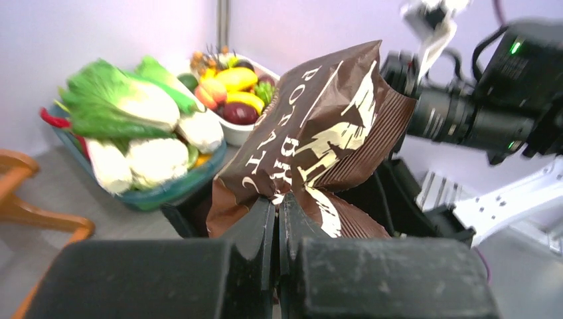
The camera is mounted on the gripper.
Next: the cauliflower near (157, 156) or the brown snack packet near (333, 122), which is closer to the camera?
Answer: brown snack packet
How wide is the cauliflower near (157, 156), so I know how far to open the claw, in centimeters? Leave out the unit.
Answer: 10.0
